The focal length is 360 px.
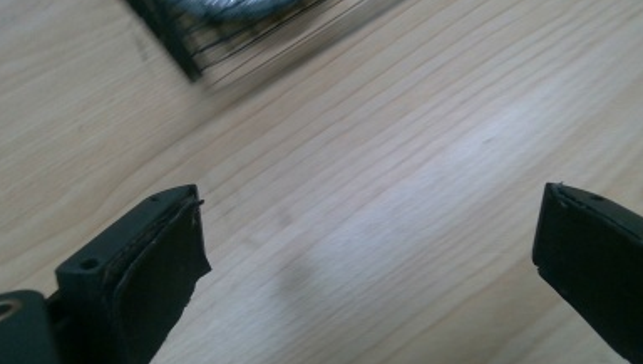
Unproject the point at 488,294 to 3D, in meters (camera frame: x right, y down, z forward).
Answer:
(0.058, 0.039, 0.126)

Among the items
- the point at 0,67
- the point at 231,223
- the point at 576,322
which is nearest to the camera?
the point at 576,322

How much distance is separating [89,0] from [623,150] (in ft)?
0.88

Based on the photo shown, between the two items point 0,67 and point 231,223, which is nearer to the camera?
point 231,223

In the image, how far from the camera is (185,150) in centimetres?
16.3

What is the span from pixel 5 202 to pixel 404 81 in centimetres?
18.9

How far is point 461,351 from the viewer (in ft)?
0.40

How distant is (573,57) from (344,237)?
0.12 metres

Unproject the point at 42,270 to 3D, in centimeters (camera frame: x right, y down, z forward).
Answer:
(-11.8, 3.8, 15.5)

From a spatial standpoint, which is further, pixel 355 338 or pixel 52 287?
pixel 52 287

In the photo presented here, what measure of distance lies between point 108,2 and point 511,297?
0.24 meters

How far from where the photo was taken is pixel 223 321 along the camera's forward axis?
13.7cm

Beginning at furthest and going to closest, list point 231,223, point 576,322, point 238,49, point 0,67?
point 0,67, point 238,49, point 231,223, point 576,322

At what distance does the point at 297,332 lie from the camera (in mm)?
132

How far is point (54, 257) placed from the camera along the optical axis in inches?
6.15

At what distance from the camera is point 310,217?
0.474 feet

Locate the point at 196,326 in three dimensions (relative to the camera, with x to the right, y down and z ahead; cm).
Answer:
(-4.7, 5.4, 13.8)

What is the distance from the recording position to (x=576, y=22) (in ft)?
0.50

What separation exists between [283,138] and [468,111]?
0.255ft

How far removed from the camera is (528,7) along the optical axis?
158 millimetres

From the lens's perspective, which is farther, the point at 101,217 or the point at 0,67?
the point at 0,67

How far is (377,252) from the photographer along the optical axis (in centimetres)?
13.6

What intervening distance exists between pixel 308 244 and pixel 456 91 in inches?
3.46
